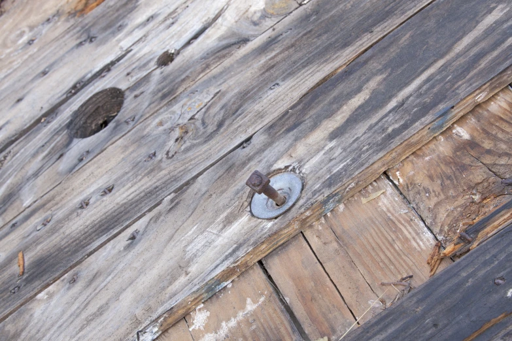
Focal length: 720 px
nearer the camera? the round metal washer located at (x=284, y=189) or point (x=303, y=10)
round metal washer located at (x=284, y=189)
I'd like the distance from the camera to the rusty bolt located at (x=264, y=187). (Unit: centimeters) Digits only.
79.6
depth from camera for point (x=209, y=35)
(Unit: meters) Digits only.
1.054
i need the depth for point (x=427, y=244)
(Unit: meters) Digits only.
0.772
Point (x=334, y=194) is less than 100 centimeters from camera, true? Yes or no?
yes
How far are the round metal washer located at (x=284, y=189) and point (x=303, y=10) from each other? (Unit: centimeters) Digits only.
28.9
